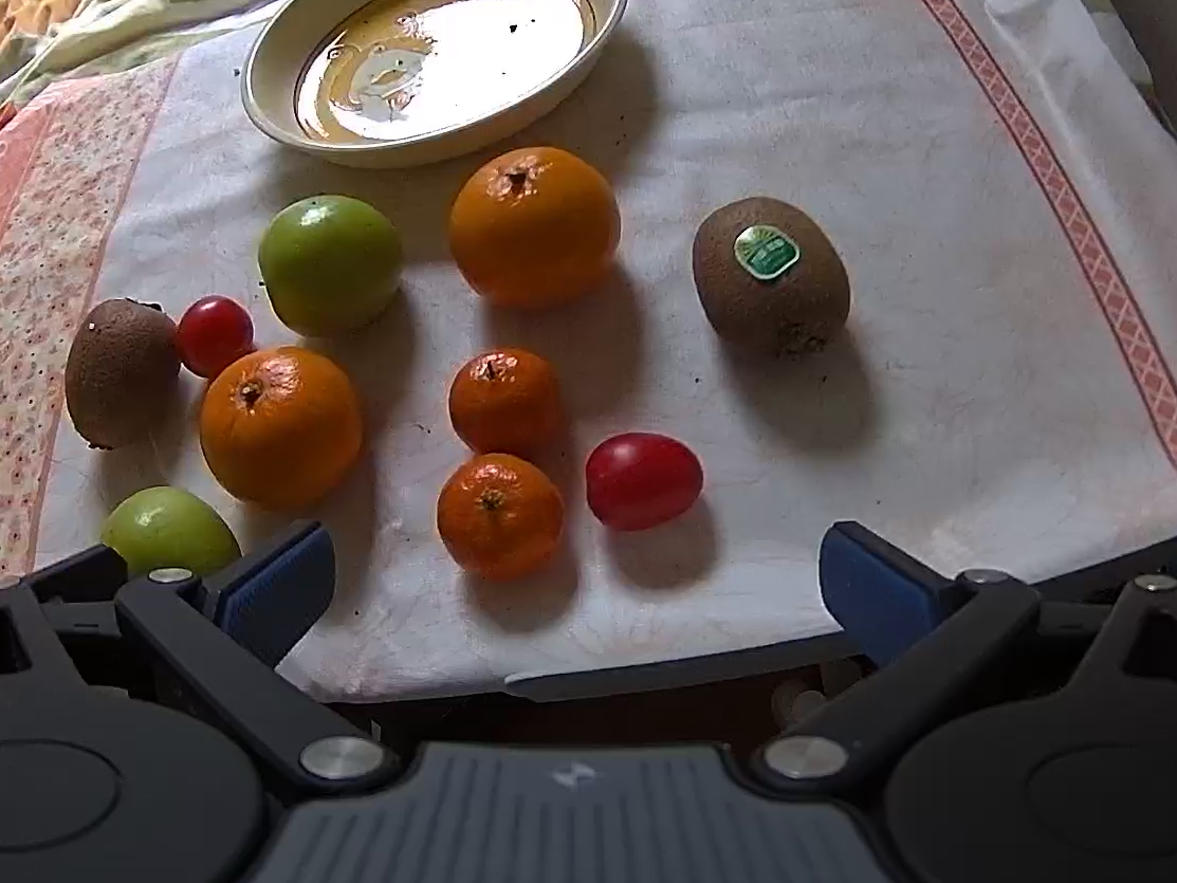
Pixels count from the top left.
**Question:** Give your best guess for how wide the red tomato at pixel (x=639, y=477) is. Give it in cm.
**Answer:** 4

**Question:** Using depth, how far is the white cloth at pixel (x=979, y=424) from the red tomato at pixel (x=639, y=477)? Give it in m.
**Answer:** 0.12

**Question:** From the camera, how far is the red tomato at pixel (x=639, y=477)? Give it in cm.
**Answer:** 24

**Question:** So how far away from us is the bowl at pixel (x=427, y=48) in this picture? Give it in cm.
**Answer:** 40

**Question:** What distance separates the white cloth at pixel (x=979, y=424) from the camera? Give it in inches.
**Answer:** 10

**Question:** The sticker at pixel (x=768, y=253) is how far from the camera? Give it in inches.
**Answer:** 10

